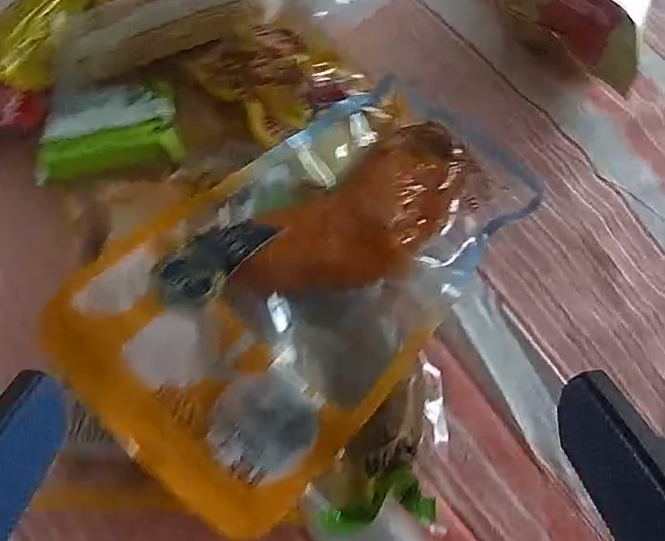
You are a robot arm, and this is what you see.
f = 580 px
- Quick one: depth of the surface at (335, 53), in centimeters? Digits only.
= 24.2
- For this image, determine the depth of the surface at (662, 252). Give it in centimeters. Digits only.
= 23.3
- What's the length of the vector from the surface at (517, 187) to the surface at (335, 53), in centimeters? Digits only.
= 9.8
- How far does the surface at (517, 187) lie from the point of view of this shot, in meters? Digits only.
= 0.239
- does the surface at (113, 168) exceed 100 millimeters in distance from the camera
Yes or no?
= Yes
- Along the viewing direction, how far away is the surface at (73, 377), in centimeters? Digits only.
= 15.8
